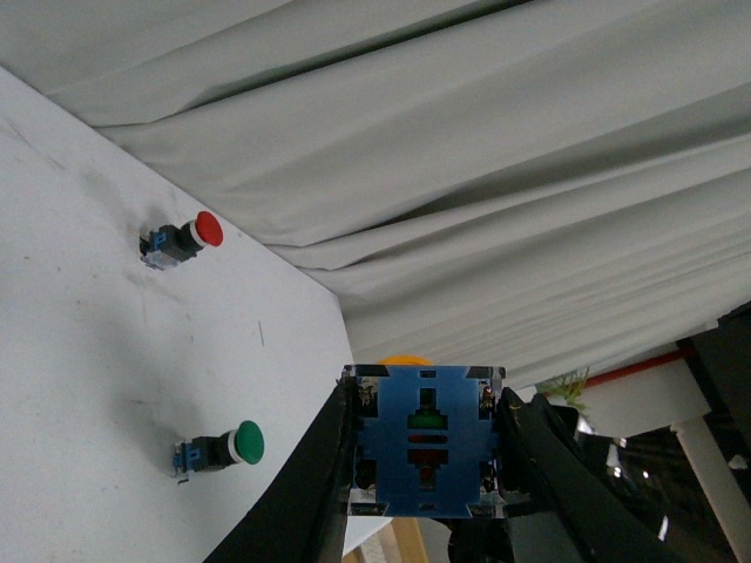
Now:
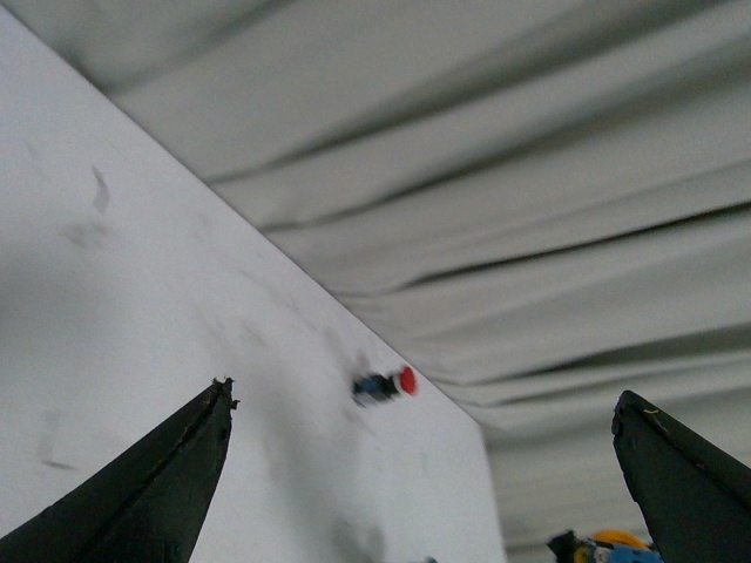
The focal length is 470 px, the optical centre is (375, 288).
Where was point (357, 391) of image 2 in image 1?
[146, 249]
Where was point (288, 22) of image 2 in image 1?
out of view
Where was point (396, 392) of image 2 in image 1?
[195, 245]
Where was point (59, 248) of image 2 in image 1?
out of view
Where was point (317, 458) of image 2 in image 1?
[77, 327]
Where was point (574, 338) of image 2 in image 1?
[410, 176]
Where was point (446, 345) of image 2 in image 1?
[269, 196]
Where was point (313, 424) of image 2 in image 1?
[67, 286]
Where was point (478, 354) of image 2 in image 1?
[310, 206]
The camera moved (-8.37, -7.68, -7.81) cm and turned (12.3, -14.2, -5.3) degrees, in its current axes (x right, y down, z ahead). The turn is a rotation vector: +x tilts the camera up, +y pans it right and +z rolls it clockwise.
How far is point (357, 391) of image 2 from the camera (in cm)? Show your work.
Match in image 1: (146, 249)
Lens distortion: small
Without the rotation = (146, 249) rotated by (-12.3, 14.2, 5.3) degrees = (277, 335)
Shift in x = 277 - 357 = -80 px
Pixels from centre = 277 - 375 = -98 px
Depth = (focal length * move right - pixels from centre * move ahead) / shift = (470 * (-8.37) - (-98) * (-7.81)) / (-80) = (-3933.9 - 765.38) / (-80) = -4699.28 / (-80) = 58.7 cm
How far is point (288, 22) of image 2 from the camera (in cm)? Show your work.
Match in image 1: out of view, so can't triangulate
Depth by eye ≈ 28.5 cm
